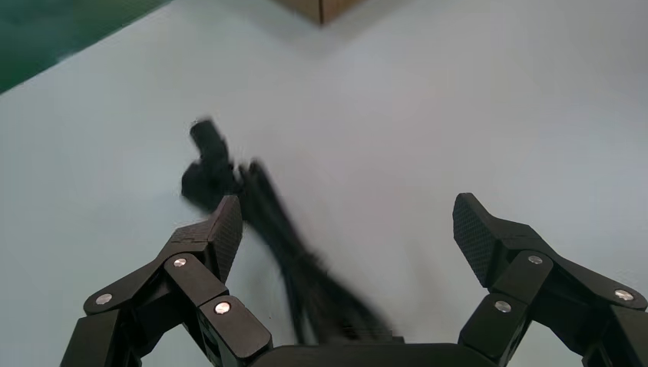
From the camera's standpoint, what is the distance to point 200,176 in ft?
0.754

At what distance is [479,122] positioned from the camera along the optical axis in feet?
0.885

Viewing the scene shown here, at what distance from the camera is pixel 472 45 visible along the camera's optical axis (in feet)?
1.022

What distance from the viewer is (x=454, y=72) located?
0.298 metres

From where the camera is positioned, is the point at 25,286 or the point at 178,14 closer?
the point at 25,286

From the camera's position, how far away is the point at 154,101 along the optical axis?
12.69 inches

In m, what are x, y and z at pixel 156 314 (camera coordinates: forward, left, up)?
(0.100, 0.051, -0.040)

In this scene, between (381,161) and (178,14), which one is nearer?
(381,161)

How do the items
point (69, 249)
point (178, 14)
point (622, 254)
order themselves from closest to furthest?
point (622, 254)
point (69, 249)
point (178, 14)

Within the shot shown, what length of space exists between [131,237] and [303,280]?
14.2 centimetres

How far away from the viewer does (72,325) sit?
0.224m

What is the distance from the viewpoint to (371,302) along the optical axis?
21.2 cm

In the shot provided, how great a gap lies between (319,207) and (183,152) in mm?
131

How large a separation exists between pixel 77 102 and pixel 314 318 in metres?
0.322

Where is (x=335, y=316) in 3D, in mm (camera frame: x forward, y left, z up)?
(202, -7, -81)

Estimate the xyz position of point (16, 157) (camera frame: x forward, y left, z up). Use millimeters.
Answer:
(306, 283, 24)

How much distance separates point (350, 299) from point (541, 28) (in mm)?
307

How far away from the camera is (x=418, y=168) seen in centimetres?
25.6

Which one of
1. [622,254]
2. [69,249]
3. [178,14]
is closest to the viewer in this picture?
[622,254]

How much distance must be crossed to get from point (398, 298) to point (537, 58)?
0.248m

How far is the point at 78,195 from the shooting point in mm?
277

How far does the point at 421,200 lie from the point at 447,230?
2.8 centimetres
